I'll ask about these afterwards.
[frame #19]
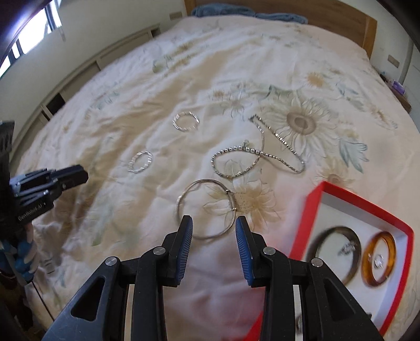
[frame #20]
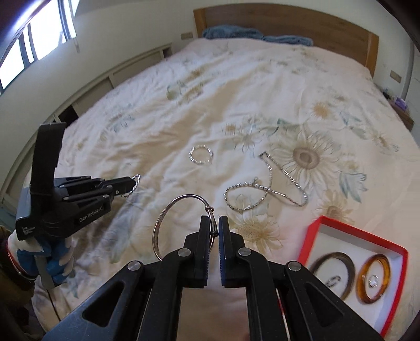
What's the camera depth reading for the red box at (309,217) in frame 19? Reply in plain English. Estimated at 4.8 in.
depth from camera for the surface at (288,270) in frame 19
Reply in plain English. 2.4 in, roughly.
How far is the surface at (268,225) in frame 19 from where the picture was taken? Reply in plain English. 6.4 in, roughly.
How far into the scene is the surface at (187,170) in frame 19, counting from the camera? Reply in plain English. About 8.1 in.
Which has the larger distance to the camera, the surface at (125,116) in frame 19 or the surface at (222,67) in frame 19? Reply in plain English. The surface at (222,67) in frame 19 is more distant.
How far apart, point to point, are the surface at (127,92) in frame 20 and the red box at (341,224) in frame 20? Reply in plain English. Looks like 34.6 in.
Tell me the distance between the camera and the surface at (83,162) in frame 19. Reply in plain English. The camera is 8.7 in from the surface at (83,162) in frame 19.
